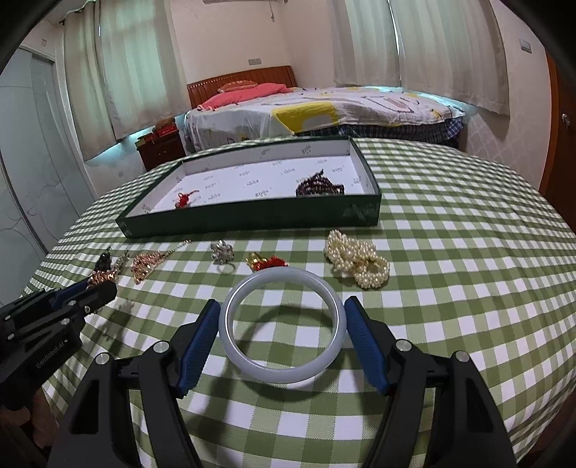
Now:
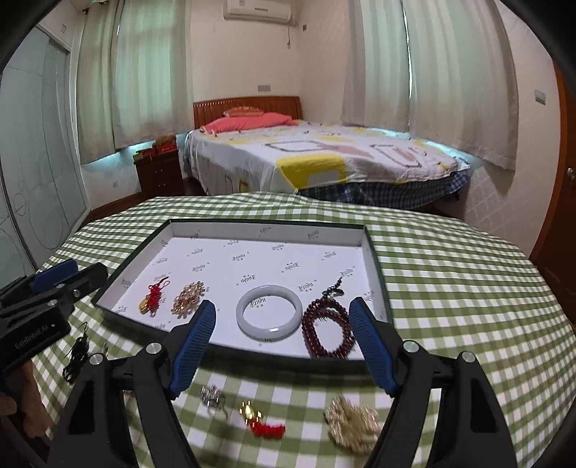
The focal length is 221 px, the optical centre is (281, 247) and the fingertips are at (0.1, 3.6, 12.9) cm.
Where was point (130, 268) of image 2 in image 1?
[150, 197]
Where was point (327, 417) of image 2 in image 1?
[327, 254]
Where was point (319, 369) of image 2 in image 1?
[317, 223]
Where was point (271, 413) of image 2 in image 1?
[275, 258]
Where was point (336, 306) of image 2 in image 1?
[327, 184]
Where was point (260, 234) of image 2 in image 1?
[261, 156]
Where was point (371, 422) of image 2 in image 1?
[369, 252]
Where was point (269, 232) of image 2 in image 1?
[268, 153]
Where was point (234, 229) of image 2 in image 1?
[239, 156]
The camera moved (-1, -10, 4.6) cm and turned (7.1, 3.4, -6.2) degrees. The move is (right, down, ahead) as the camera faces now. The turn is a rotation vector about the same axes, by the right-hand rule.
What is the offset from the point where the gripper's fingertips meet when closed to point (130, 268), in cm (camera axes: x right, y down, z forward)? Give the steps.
Same point in image 1: (150, 197)
Lens distortion: too large to triangulate
Depth by eye ≈ 26.6 cm
Right of the camera ≈ -21.8 cm
Down from the camera ≈ 3.1 cm
From the fingertips = (right, down, depth) - fingertips = (-21.8, 3.1, 26.6) - (0.1, 3.6, 12.9) = (-21.9, -0.5, 13.7) cm
Between the fingers? no
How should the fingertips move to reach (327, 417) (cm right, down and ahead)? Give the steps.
Same point in image 1: (327, 254)
Lens distortion: too large to triangulate
Depth by eye ≈ 12.8 cm
Right of the camera ≈ 3.5 cm
Down from the camera ≈ 12.9 cm
From the fingertips = (right, down, depth) - fingertips = (3.5, 12.9, 12.8) - (0.1, 3.6, 12.9) = (3.4, 9.3, -0.1) cm
Between the fingers? no
